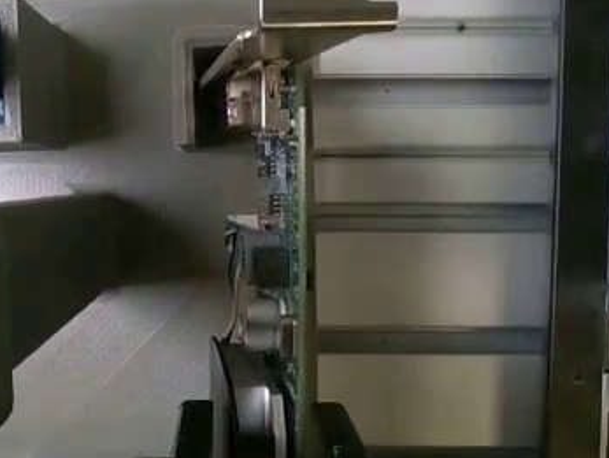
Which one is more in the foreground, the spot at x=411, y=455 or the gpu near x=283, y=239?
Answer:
the gpu near x=283, y=239
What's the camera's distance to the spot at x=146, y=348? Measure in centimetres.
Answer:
21.5cm
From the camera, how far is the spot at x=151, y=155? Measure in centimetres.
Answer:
21.1cm
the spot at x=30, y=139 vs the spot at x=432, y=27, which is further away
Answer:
the spot at x=432, y=27
